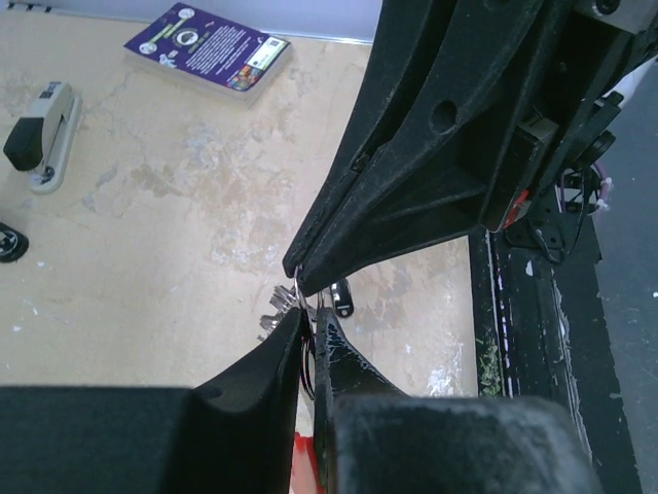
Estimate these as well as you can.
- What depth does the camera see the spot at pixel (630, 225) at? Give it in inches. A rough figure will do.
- approximately 19 in
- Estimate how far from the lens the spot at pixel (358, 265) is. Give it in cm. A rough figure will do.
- approximately 16 cm
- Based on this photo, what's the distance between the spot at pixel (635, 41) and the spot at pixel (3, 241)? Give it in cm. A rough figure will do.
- approximately 55 cm
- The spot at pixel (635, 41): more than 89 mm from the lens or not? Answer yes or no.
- yes
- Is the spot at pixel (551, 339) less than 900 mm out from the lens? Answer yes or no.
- yes
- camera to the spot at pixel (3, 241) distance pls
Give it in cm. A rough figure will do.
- approximately 43 cm
